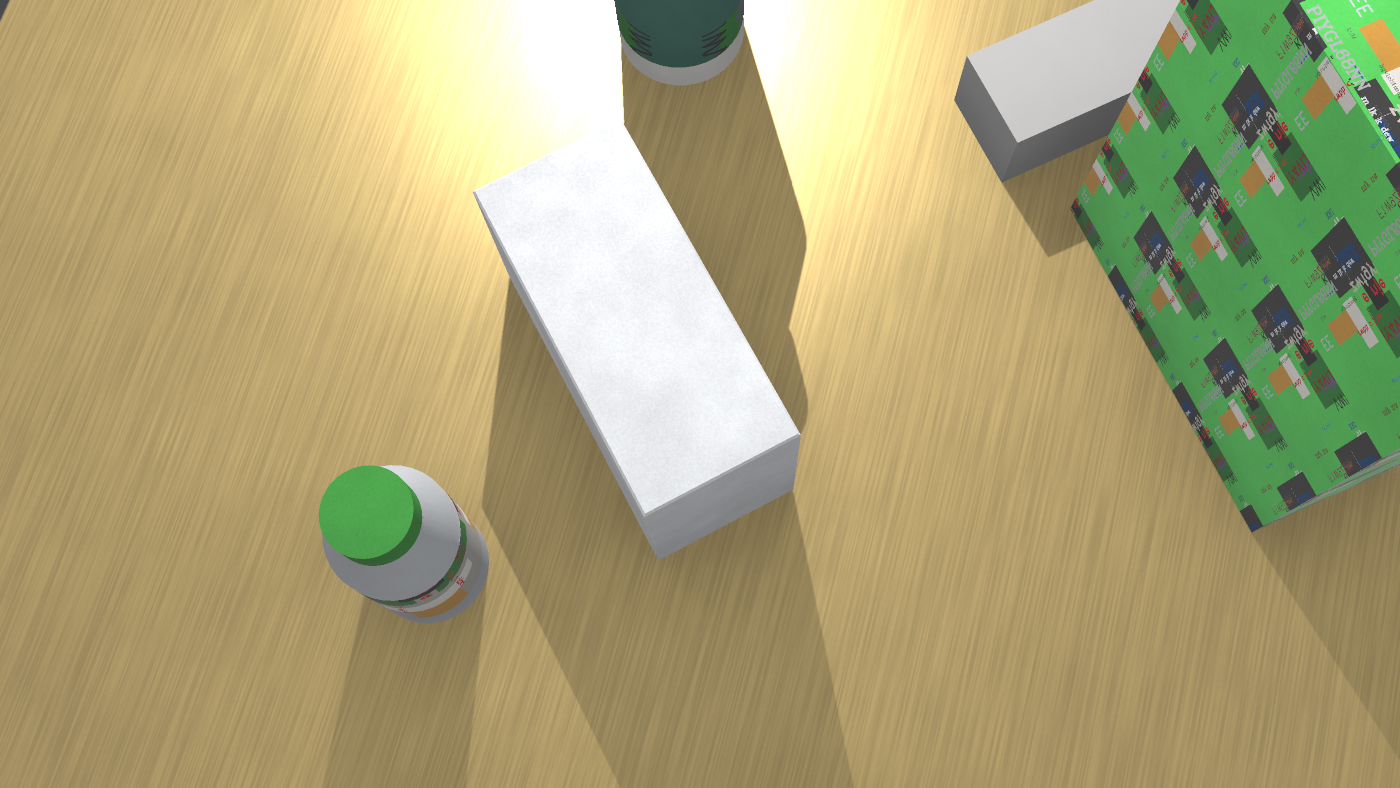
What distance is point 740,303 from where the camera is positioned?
1.889 feet

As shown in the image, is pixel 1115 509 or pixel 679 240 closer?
pixel 679 240

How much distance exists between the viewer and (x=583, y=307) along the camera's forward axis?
1.605 feet

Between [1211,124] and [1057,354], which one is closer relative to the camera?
[1211,124]

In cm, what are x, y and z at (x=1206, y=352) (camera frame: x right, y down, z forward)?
(18.0, -1.5, 51.6)

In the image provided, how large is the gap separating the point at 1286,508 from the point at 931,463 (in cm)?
12.7

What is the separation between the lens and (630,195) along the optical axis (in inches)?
19.70

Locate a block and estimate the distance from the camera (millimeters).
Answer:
[1058, 81], 559 millimeters

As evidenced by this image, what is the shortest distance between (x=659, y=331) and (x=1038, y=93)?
7.34 inches

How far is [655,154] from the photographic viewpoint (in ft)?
1.952

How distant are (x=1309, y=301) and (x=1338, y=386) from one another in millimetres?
28

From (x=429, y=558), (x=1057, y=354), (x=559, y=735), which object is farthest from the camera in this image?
(x=1057, y=354)

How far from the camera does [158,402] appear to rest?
57.1 centimetres

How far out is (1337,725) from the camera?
523 mm

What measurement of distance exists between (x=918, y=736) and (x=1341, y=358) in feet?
0.654

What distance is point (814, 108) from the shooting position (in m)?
0.599

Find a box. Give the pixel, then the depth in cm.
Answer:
(642, 338), 48.5 cm

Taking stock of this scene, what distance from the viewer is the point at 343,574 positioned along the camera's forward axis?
0.477 metres

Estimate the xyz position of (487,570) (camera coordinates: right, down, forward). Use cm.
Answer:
(-8.0, 6.6, 54.7)
